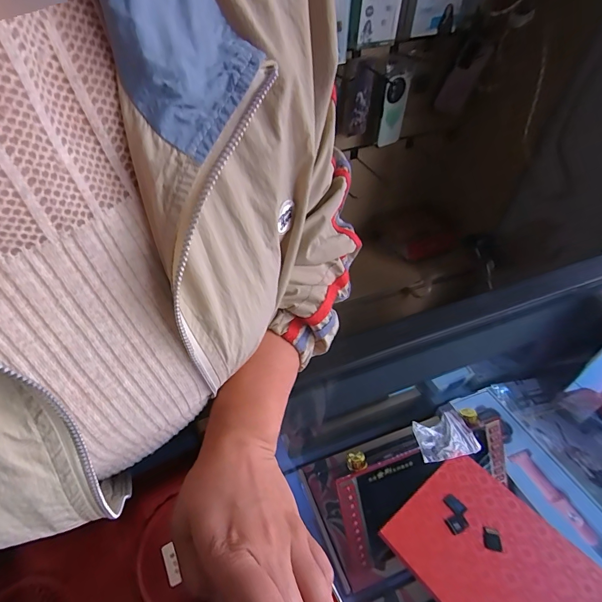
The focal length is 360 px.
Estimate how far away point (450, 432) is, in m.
0.325
